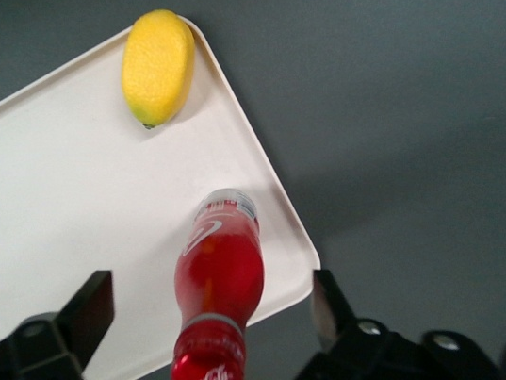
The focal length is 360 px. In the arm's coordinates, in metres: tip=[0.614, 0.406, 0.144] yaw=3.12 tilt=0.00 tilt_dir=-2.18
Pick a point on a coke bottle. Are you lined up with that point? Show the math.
Coke bottle: at (219, 268)
Where the gripper would land: (209, 270)
Offset right in the image ≈ 0.004 m
Offset up in the image ≈ -0.001 m
Image right, in the arm's axes = (cos(yaw), sin(yaw)) = (cos(3.12), sin(3.12)) = (-1.000, 0.022)
Image up, in the arm's axes = (-sin(yaw), cos(yaw)) = (-0.022, -1.000)
Move = offset right × image right + offset up × image up = 0.004 × (-1.000, 0.022) + (-0.001) × (-0.022, -1.000) = (-0.004, 0.001) m
Target = tip + move = (0.614, 0.406) + (-0.004, 0.001) = (0.610, 0.407) m
Length of the move = √((-0.004)² + 0.001²) = 0.004 m
Lined up (within 0.02 m)? 0.004 < 0.02, so yes
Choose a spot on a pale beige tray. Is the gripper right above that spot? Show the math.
Pale beige tray: at (40, 192)
Where the gripper would land: (209, 270)
Offset right in the image ≈ -0.150 m
Offset up in the image ≈ 0.007 m
Image right, in the arm's axes = (cos(yaw), sin(yaw)) = (cos(3.12), sin(3.12)) = (-1.000, 0.022)
Image up, in the arm's axes = (-sin(yaw), cos(yaw)) = (-0.022, -1.000)
Move = offset right × image right + offset up × image up = -0.150 × (-1.000, 0.022) + 0.007 × (-0.022, -1.000) = (0.150, -0.010) m
Target = tip + move = (0.614, 0.406) + (0.150, -0.010) = (0.764, 0.396) m
Length of the move = √(0.150² + (-0.010)²) = 0.150 m
Lined up (within 0.02 m)? 0.150 ≥ 0.02, so no
